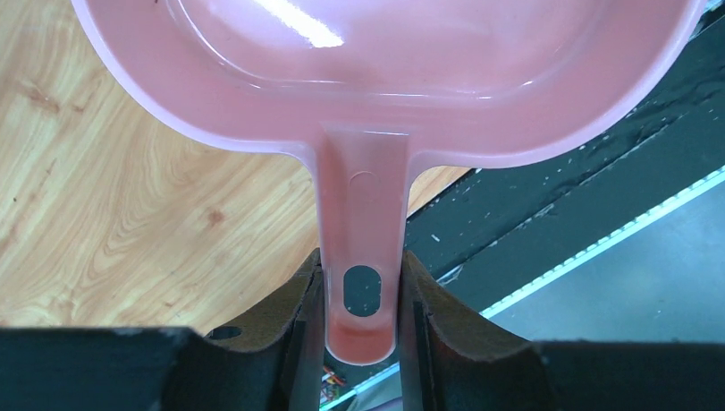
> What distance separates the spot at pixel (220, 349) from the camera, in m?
Approx. 0.041 meters.
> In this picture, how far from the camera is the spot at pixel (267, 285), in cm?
Approx. 38.6 centimeters.
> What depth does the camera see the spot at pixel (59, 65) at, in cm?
Approx. 31.1 centimeters.
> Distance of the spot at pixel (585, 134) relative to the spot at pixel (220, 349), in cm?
Approx. 9.2 centimeters.
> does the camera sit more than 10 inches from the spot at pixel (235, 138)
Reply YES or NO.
NO.
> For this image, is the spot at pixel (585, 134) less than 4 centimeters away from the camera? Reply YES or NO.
NO.
